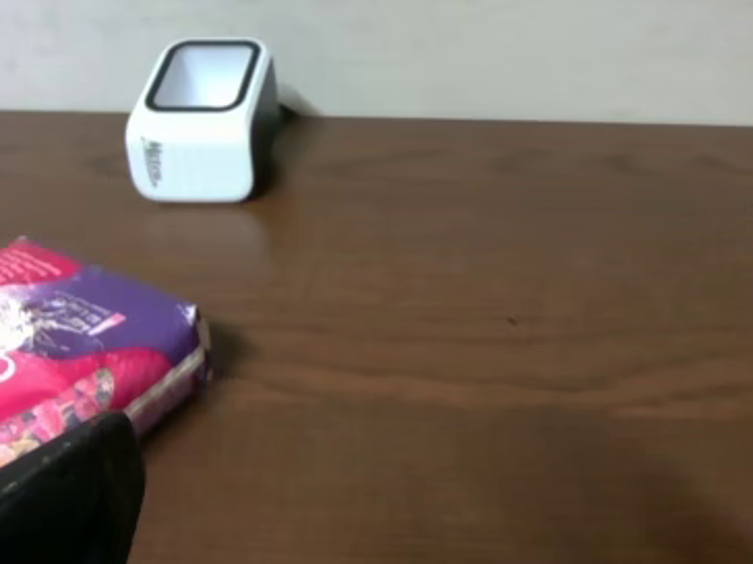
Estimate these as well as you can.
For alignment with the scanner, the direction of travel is left.
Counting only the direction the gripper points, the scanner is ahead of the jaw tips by 37.5 cm.
